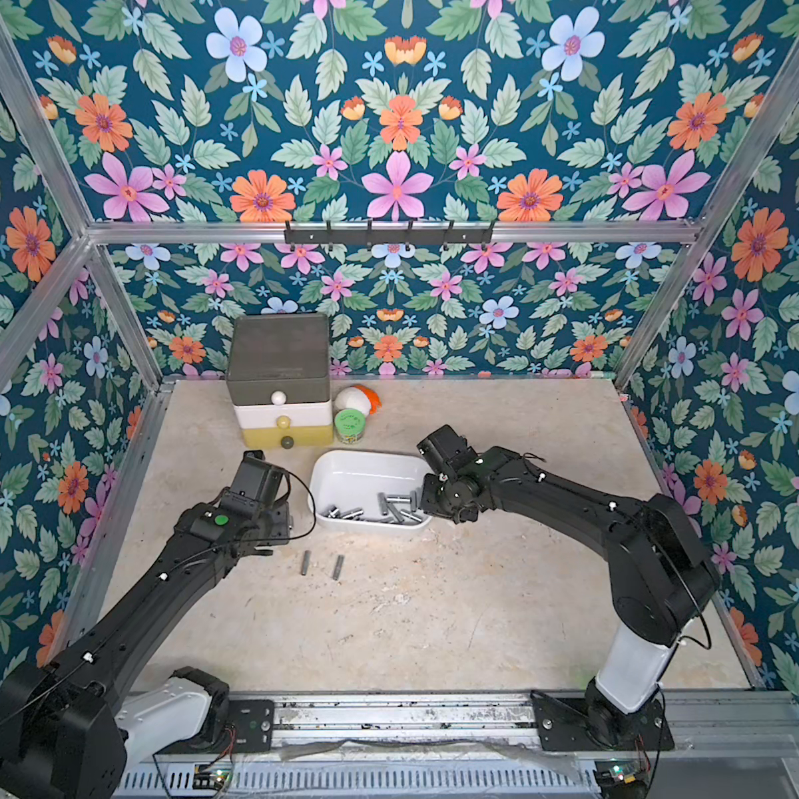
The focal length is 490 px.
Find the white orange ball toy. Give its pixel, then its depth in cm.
(359, 397), 112.7 cm
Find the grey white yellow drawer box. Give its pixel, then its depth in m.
(279, 376), 0.942 m
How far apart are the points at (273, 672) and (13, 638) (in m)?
0.418
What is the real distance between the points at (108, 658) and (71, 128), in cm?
84.7
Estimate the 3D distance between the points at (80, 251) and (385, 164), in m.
0.606
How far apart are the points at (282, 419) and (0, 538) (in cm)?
50.6
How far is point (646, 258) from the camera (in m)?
1.012
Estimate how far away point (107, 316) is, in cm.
107.1
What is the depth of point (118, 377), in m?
1.124
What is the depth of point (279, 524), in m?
0.747
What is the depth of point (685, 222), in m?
0.938
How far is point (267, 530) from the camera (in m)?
0.703
